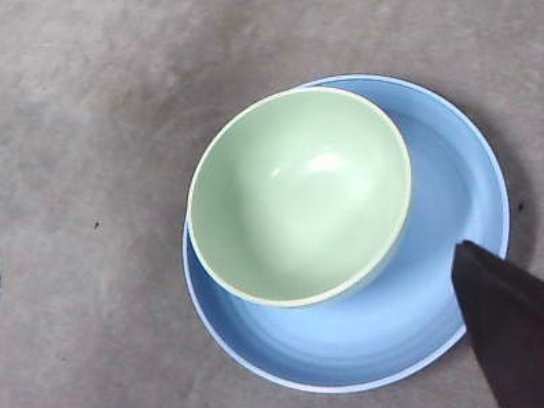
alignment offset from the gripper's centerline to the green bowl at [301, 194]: Right: 0.051 m and down: 0.128 m.
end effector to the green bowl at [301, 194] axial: 0.262 m.
